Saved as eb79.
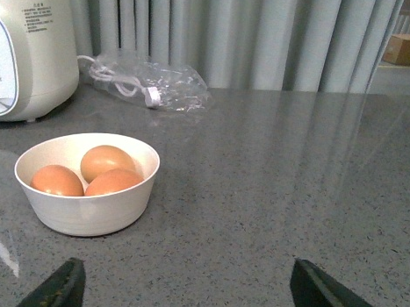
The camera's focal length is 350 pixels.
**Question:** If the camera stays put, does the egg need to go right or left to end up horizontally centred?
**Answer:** right

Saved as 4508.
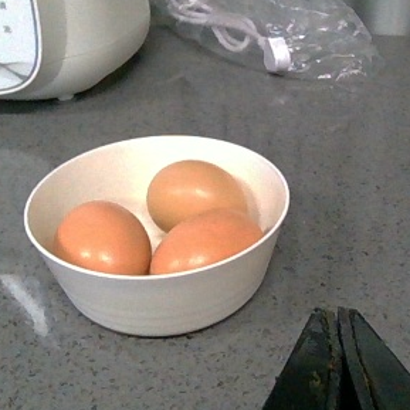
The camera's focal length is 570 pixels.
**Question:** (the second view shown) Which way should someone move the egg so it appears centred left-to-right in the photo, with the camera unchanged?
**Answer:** right

